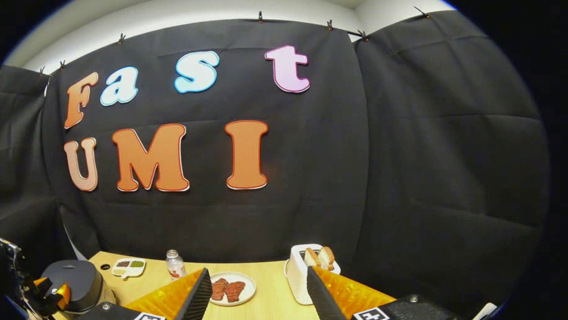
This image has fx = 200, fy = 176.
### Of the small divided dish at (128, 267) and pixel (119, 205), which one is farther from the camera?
pixel (119, 205)

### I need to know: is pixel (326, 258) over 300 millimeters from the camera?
yes

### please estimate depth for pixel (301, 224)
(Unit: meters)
0.838 meters

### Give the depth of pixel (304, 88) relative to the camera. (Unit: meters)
0.802 meters

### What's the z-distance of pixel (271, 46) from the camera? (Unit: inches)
30.3 inches

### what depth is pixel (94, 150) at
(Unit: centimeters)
61.2 centimeters

